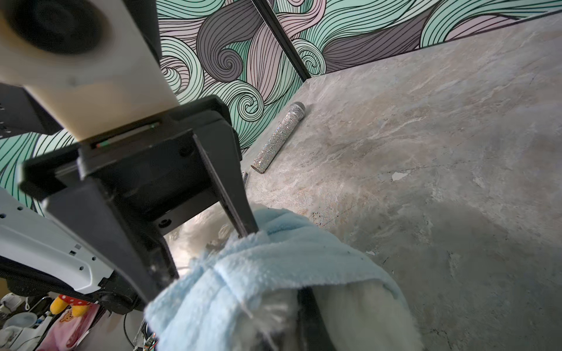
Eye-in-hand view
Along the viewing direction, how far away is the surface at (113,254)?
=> 8.0 cm.
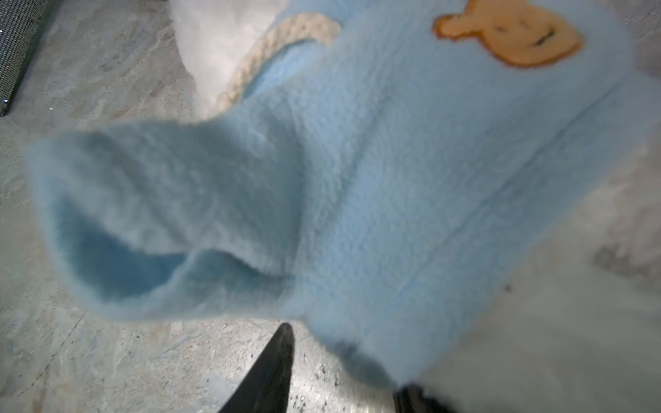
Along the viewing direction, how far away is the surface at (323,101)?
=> 6.6 cm.
